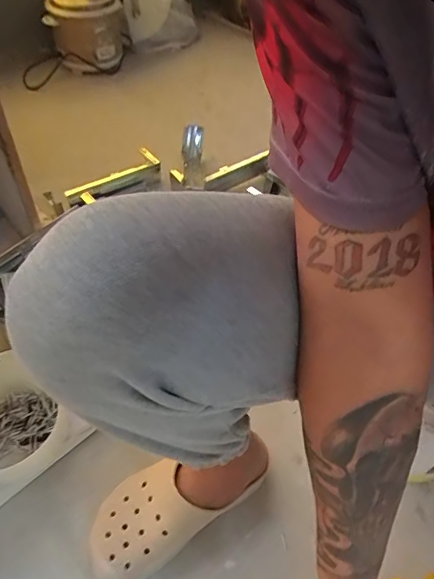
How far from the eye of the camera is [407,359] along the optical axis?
290 millimetres

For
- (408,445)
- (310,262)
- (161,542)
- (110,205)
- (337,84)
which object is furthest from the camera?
(161,542)

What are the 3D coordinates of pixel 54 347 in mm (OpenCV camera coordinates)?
(-87, 31, 235)

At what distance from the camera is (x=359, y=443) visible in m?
0.312

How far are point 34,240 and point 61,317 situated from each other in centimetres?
66.6

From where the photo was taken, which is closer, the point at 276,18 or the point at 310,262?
the point at 276,18

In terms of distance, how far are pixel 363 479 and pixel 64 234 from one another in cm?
26.5

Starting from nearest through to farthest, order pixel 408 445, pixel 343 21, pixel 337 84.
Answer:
pixel 343 21, pixel 337 84, pixel 408 445

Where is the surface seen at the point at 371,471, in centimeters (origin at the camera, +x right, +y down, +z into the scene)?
(11.1, 13.1, 32.1)

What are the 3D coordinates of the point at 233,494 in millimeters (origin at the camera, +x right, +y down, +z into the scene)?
(21, 266, 576)

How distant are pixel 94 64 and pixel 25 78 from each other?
20.8cm

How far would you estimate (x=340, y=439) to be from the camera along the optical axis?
1.026 feet

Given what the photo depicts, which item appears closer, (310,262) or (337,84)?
(337,84)

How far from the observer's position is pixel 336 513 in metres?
0.346

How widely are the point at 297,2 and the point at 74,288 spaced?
0.568 feet

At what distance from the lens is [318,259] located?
27.4cm

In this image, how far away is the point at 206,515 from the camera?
22.21 inches

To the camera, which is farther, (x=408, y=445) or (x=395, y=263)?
(x=408, y=445)

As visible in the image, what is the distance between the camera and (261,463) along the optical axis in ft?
1.949

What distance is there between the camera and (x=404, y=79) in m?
0.206

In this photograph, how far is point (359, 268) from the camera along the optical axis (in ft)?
0.851

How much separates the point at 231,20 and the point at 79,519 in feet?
5.551

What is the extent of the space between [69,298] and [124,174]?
83.0cm
